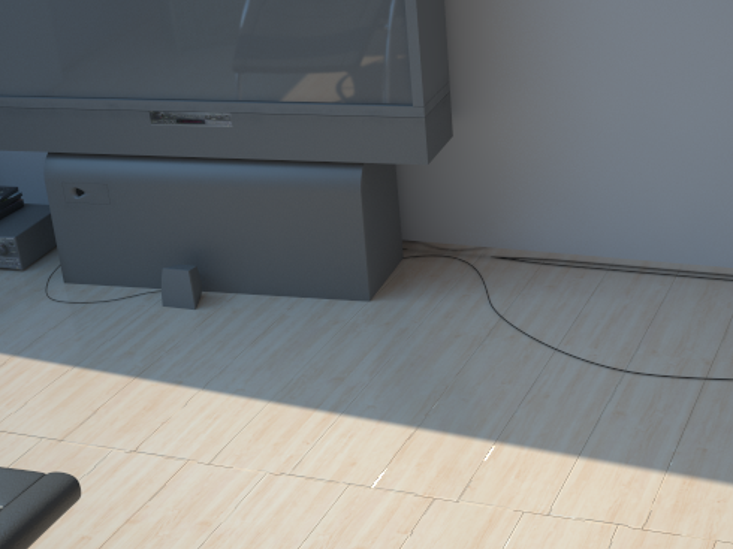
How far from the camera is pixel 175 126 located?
15.5ft

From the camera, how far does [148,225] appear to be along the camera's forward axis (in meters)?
4.88

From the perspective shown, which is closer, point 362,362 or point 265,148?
point 362,362

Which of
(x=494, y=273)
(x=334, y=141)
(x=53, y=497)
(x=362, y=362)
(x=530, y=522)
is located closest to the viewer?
(x=53, y=497)

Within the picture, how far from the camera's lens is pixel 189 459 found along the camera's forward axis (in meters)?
3.79

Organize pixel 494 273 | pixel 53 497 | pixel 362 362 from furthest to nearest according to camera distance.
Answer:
pixel 494 273, pixel 362 362, pixel 53 497

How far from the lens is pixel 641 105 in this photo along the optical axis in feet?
14.8

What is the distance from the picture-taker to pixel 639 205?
4.65 meters

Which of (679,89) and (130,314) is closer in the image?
(679,89)

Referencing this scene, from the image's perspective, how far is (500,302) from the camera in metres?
4.59

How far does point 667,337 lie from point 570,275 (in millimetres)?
605

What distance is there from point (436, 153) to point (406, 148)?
130 millimetres

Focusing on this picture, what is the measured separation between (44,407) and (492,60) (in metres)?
1.90

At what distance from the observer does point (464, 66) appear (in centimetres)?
472

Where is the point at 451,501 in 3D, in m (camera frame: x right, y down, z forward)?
(0.22, 0.60, 3.46)

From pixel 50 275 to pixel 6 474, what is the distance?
9.17 feet

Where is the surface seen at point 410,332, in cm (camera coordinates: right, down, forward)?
(15, 20, 443)

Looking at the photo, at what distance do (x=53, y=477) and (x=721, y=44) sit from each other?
2800 millimetres

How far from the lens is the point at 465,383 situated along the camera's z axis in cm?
406

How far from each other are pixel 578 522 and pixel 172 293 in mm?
1987

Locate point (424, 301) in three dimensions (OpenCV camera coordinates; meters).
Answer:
(0.20, 0.09, 4.66)

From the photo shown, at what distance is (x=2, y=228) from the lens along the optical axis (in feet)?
17.3

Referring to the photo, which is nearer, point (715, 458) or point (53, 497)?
point (53, 497)
